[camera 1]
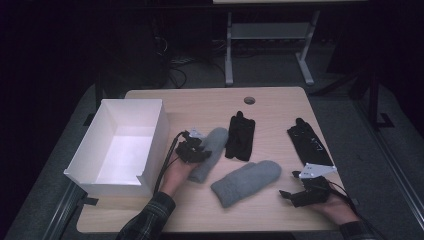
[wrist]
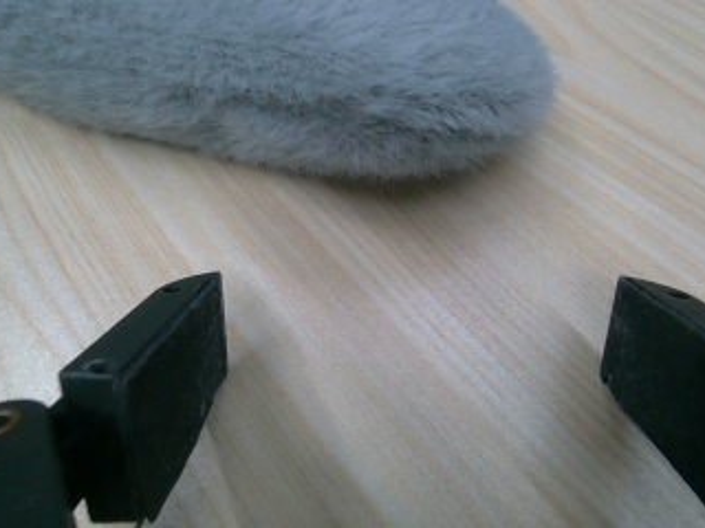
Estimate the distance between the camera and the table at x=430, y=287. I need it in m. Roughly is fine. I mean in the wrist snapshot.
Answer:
~0.11 meters
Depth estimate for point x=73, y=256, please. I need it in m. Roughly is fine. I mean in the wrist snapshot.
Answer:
~0.12 meters
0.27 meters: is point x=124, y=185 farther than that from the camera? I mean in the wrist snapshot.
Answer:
No
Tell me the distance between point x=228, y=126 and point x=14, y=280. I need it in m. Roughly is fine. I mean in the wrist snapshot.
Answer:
~0.06 meters
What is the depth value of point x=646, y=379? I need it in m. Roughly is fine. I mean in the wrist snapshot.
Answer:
~0.07 meters
